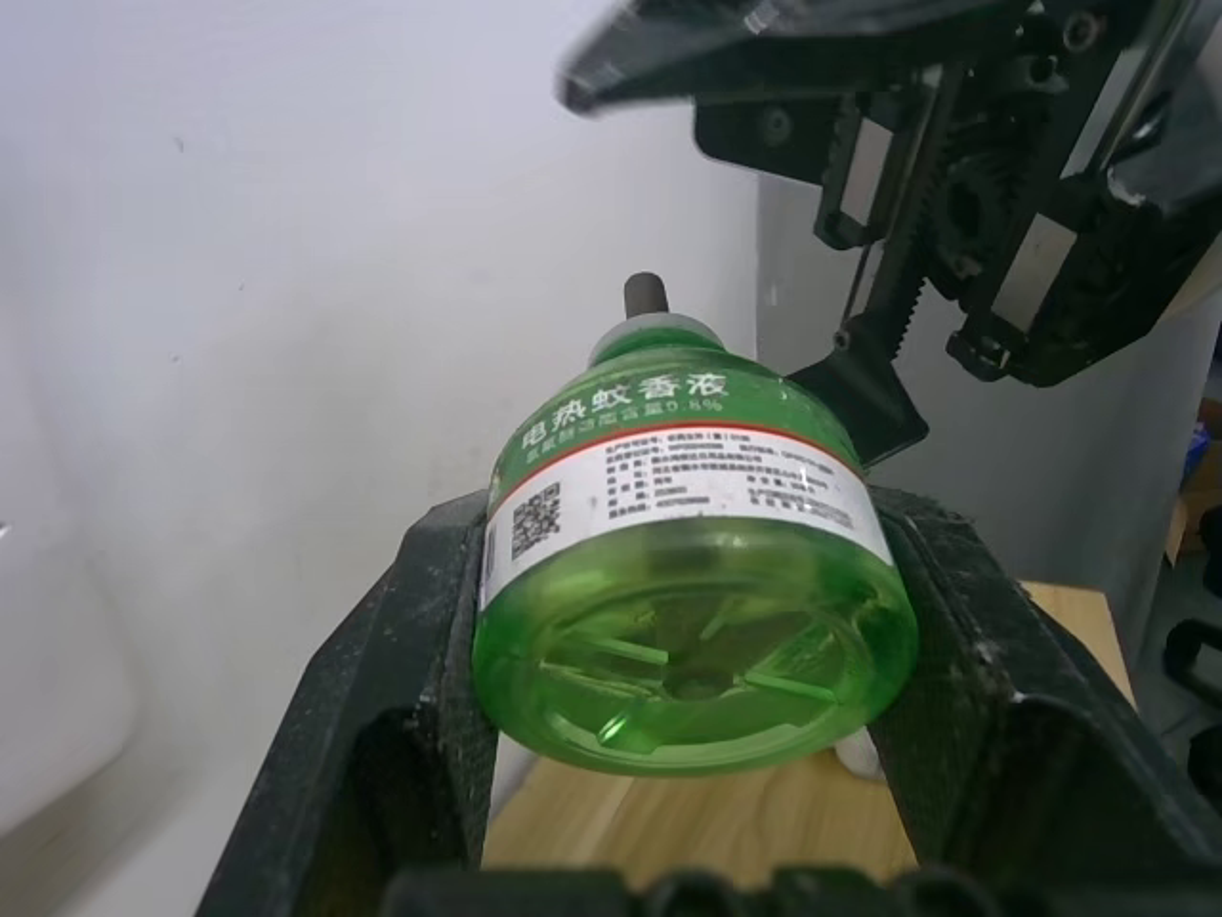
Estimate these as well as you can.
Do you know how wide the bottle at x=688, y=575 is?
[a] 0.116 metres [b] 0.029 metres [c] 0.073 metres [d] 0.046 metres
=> d
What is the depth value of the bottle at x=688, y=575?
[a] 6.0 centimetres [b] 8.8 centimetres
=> a
